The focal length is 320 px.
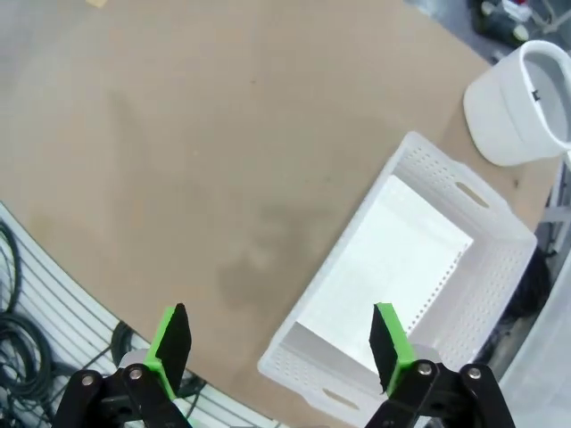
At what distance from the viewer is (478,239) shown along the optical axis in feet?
1.247

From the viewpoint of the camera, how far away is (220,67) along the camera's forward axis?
377 mm

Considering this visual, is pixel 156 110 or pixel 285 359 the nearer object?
pixel 285 359

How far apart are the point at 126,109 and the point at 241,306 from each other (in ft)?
0.963

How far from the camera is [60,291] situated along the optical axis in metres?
0.513

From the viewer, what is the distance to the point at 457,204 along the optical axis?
14.53 inches

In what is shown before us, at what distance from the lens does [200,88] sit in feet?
1.234

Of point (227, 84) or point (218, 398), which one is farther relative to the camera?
point (218, 398)

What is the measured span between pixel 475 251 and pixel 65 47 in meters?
0.675

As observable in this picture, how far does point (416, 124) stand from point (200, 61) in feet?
0.952

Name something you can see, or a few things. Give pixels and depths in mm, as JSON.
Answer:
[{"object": "white plastic basket", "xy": [500, 268], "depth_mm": 343}, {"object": "paper", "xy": [393, 259], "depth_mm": 377}]

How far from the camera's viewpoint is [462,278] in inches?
14.93

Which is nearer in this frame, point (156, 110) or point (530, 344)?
point (156, 110)

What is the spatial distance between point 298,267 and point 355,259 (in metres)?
0.068

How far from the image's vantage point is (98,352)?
0.511 meters

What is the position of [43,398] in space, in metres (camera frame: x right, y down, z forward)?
(-0.525, 0.382, 0.483)

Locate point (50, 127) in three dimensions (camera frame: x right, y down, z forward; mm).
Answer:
(-343, -138, 371)

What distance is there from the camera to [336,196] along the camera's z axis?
378 millimetres
